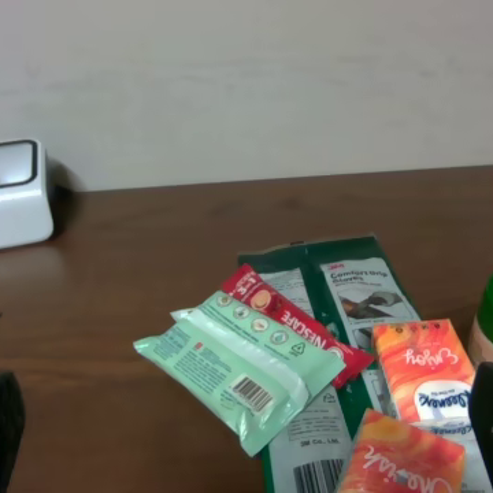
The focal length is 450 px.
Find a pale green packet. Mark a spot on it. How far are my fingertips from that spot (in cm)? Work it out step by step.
Where the fingertips would meet: at (237, 407), depth ≈ 9.5 cm
Pale green packet: at (247, 364), depth ≈ 29.3 cm
Ahead = object depth - fingertip depth = 29.3 - 9.5 = 19.8 cm
Right of the fingertips ≈ 0.6 cm
Down from the fingertips ≈ 4.5 cm
Distance = √(ahead² + right² + down²) = √(19.8² + 0.6² + 4.5²) = 20.3 cm
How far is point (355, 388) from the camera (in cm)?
28.3
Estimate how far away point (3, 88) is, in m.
0.547
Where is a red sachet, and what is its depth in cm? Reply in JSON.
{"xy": [244, 286], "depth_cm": 38.2}
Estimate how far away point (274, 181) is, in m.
0.615
